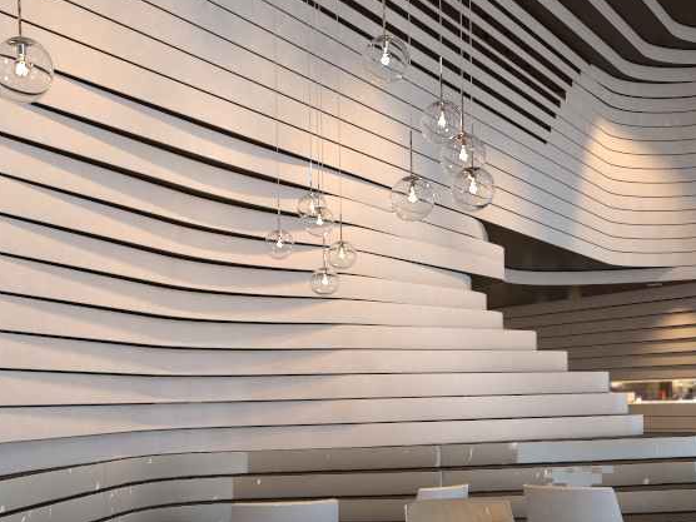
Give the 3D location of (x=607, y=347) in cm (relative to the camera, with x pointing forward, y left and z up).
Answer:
(1692, -386, -131)

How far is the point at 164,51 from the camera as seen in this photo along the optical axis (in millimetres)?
6278

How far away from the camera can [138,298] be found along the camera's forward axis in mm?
6489

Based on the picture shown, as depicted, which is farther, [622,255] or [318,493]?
[622,255]

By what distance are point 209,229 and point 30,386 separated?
1.94 metres

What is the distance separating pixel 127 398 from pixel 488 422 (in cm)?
300

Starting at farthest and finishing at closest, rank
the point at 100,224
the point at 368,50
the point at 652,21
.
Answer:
1. the point at 652,21
2. the point at 100,224
3. the point at 368,50

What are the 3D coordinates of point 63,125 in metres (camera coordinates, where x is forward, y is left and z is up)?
(5.54, 1.41, 0.67)

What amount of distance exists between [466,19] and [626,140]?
196 inches

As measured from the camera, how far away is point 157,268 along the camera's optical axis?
21.7ft

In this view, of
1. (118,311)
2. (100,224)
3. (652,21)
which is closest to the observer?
(100,224)

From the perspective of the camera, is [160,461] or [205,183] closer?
[205,183]

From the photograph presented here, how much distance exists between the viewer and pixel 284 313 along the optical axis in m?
7.75

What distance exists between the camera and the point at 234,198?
277 inches

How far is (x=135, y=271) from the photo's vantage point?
6.36 metres

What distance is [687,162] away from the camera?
15.1 metres

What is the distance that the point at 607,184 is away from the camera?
14.6 metres

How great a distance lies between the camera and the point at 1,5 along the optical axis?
203 inches

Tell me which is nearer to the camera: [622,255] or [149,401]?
[149,401]

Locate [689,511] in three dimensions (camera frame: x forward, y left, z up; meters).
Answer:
(8.12, -2.48, -1.82)

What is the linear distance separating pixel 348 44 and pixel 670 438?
3.87 metres

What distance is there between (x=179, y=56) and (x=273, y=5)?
122 cm

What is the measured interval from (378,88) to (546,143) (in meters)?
4.11
